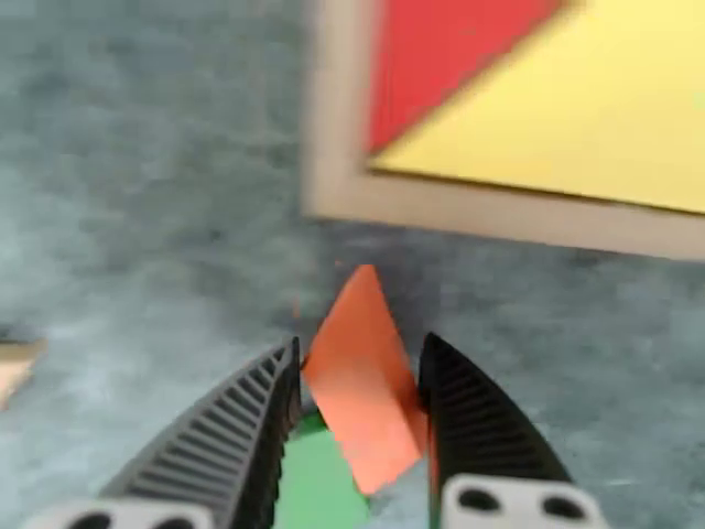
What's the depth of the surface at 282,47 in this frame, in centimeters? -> 9.1 centimeters.
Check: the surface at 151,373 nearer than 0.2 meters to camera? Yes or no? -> Yes.
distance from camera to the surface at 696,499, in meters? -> 0.161 meters.
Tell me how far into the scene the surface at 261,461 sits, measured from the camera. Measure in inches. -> 3.5 inches.
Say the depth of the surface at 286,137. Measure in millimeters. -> 98 millimeters.
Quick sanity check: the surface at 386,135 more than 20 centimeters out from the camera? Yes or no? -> No.
